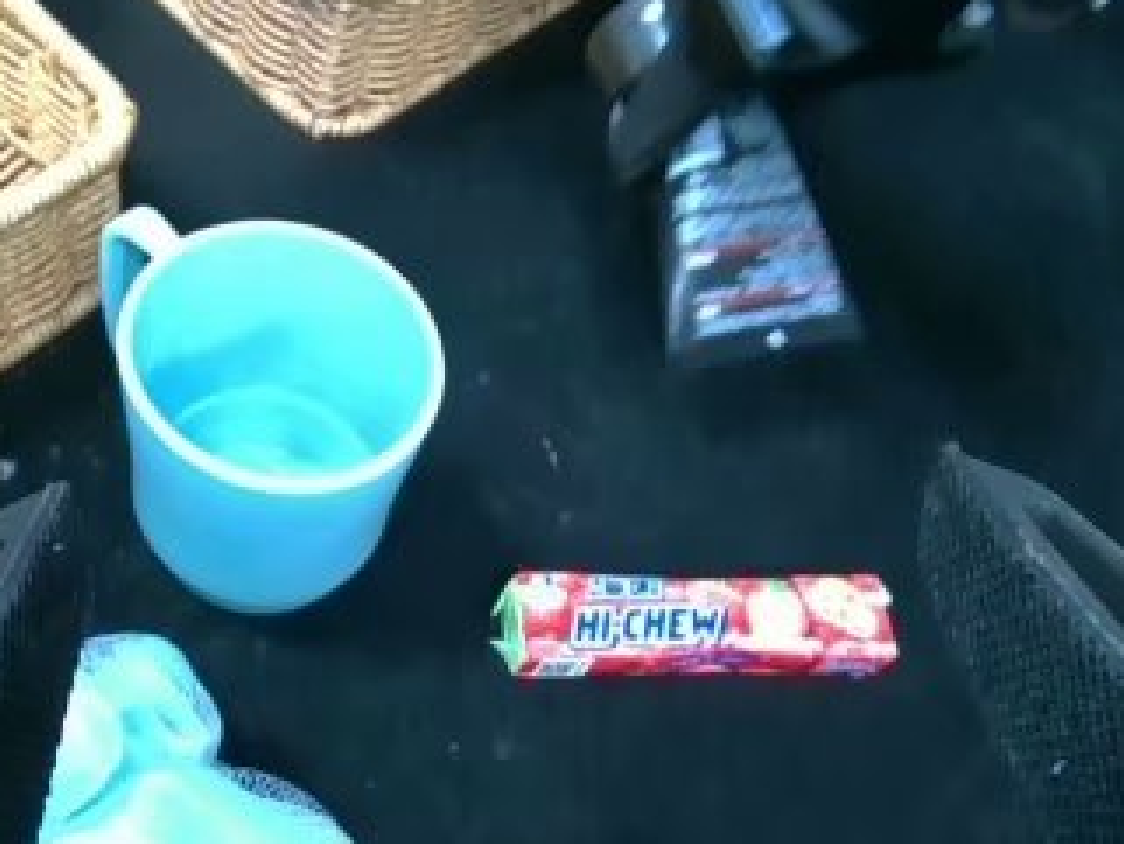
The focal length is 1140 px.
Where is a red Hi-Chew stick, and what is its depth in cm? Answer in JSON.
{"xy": [586, 625], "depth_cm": 33.9}
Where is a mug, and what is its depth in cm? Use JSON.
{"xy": [274, 337], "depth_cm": 31.9}
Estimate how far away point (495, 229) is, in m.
0.43
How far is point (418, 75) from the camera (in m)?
0.44
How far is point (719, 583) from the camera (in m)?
0.35
